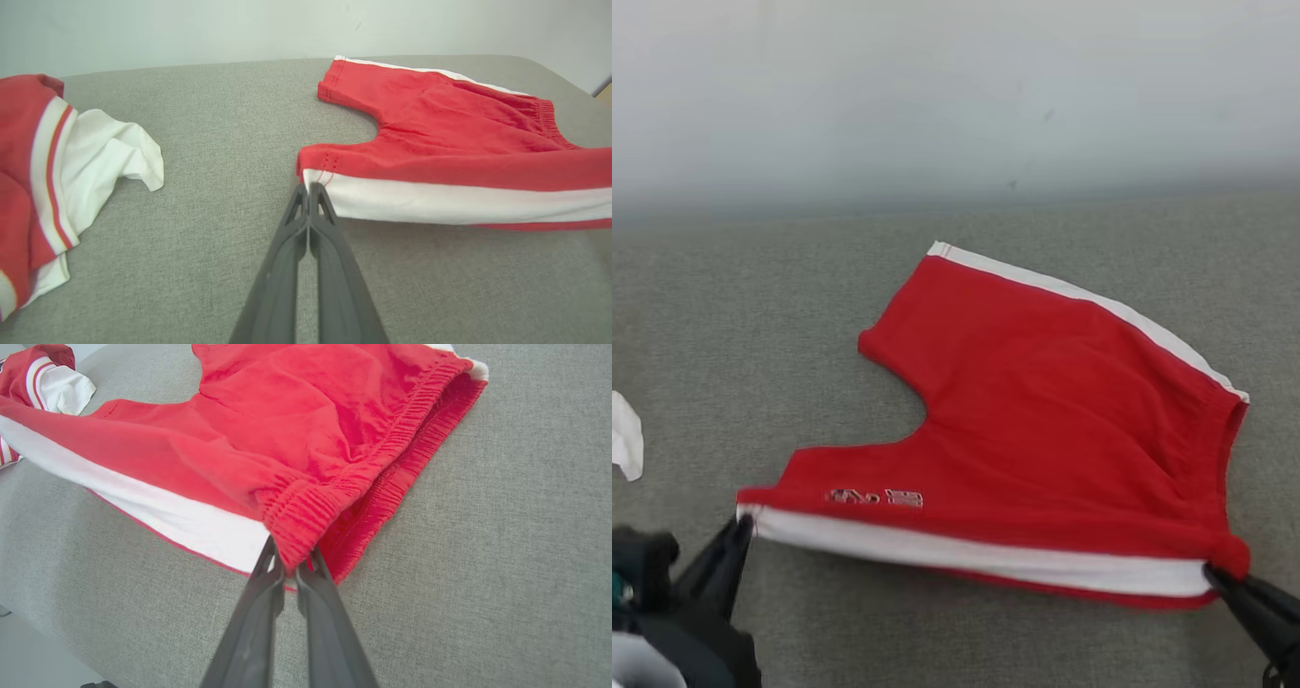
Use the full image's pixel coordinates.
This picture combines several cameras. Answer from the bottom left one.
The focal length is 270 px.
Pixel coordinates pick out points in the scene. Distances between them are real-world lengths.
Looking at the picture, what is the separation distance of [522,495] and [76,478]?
0.266m

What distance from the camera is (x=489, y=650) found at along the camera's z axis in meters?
0.127

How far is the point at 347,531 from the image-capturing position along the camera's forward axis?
0.509 ft

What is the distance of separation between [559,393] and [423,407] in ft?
0.322

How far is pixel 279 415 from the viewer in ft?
0.670

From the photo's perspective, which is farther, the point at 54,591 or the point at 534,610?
the point at 54,591

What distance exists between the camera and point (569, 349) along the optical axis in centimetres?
18.6

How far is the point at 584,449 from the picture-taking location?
149 millimetres

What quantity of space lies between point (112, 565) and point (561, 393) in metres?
0.353

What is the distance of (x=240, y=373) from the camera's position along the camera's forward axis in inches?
9.55

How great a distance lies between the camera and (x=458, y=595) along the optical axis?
13.8 cm

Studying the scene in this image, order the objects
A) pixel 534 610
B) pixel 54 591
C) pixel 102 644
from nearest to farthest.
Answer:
pixel 534 610 → pixel 102 644 → pixel 54 591

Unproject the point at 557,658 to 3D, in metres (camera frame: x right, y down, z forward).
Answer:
(0.114, 0.065, 0.119)

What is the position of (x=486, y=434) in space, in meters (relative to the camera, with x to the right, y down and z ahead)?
(0.114, -0.052, 0.167)

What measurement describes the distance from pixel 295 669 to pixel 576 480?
18.7 centimetres

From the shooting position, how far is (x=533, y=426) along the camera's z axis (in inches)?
6.38
